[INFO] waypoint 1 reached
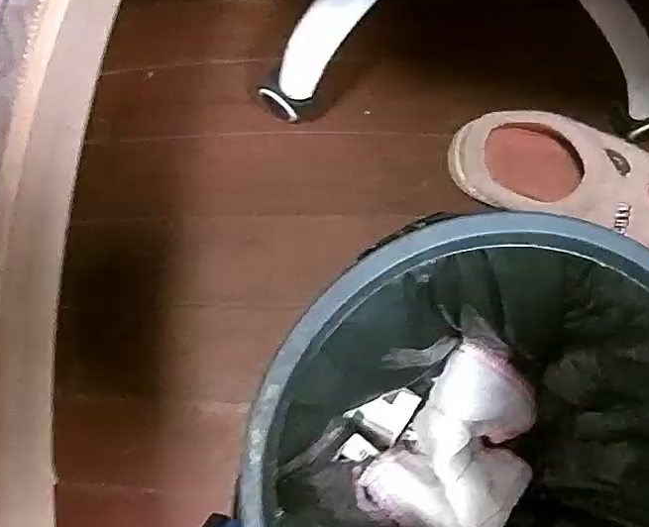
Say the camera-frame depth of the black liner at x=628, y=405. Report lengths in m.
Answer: 0.321 m
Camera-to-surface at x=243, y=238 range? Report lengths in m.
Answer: 0.617 m
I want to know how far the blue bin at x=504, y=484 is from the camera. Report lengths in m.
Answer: 0.444 m
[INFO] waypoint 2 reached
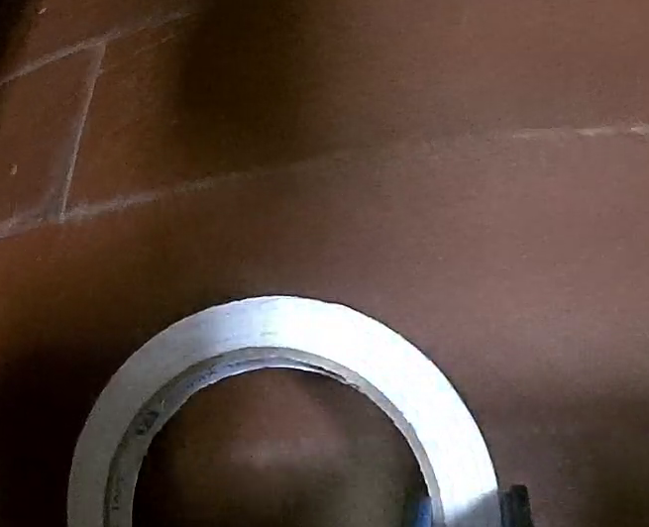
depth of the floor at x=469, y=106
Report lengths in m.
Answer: 0.190 m
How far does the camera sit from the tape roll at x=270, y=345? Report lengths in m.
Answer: 0.139 m
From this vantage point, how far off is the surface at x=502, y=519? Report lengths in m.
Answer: 0.111 m
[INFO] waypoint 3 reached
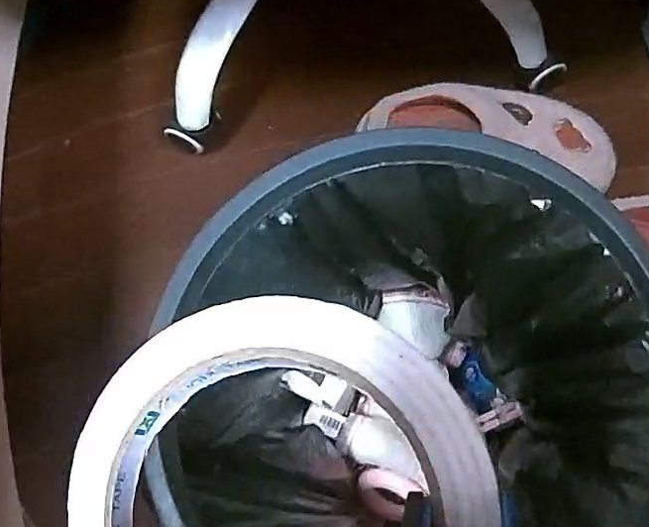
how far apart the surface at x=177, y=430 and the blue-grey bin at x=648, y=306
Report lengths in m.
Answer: 0.239 m
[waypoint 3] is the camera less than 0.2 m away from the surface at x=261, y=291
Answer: No
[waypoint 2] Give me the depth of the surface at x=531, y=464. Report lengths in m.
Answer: 0.144 m
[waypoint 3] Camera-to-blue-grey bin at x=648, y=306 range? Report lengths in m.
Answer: 0.266 m
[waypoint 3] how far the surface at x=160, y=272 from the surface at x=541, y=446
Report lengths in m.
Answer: 0.433 m
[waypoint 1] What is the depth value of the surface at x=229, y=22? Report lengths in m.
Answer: 0.680 m
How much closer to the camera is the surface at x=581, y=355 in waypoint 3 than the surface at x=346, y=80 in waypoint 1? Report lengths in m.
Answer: 0.340 m
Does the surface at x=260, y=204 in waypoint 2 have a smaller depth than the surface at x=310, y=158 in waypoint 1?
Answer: Yes
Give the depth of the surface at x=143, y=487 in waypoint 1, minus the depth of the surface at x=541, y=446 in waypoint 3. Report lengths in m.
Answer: 0.226 m
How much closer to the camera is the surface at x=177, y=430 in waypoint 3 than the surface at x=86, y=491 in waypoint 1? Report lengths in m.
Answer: 0.284 m
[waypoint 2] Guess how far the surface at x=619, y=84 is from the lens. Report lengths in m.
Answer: 0.181 m
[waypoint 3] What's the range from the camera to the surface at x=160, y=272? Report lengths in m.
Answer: 0.631 m
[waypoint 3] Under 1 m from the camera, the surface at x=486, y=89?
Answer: Yes
